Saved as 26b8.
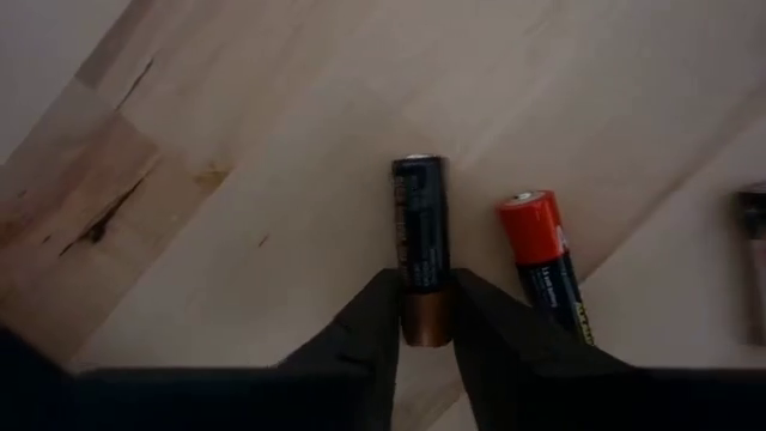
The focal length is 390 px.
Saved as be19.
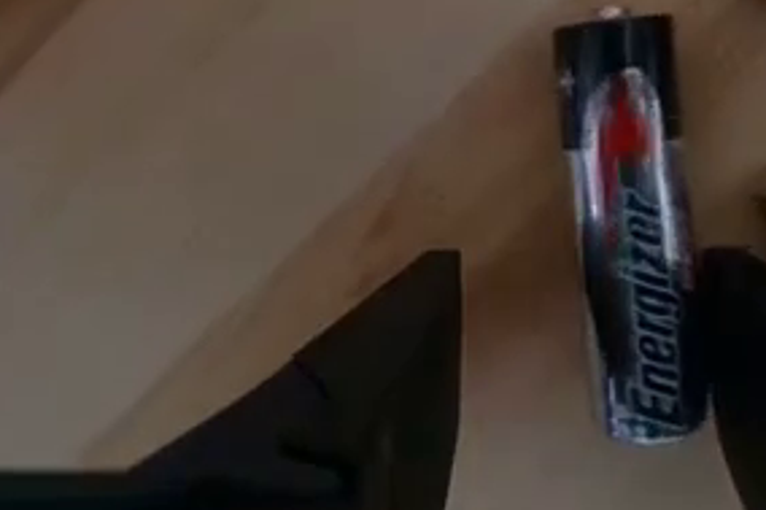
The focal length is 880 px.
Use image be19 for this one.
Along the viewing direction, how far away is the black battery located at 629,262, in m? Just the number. 0.102
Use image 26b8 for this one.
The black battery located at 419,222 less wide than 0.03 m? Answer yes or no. Yes
